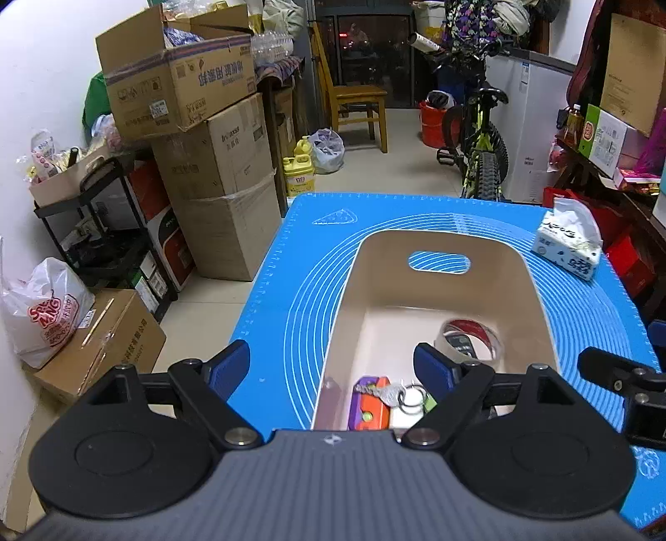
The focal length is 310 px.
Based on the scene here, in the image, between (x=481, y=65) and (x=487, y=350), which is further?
(x=481, y=65)

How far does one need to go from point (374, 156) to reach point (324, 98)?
52.8 cm

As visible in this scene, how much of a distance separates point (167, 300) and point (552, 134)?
1880mm

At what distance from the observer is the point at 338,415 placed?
0.296 m

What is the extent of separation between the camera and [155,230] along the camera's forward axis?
96.2 centimetres

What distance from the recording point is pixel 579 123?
865mm

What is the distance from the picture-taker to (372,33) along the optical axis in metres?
2.342

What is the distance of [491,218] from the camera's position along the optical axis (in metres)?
0.580

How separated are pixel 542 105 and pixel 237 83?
1.331 m

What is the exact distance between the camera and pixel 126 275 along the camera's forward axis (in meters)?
0.848

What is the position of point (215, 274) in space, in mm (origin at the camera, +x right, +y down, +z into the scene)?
(-476, 13, 1178)

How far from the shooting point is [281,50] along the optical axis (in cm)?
114.0

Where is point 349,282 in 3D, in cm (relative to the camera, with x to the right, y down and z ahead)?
(1.5, 1.1, 31.6)

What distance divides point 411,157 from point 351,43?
156.3 centimetres

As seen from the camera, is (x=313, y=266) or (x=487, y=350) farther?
(x=313, y=266)

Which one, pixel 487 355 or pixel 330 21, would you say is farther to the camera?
pixel 330 21

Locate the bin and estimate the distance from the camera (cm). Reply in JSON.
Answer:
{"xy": [537, 299], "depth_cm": 27.0}

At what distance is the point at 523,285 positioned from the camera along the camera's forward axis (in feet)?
1.007
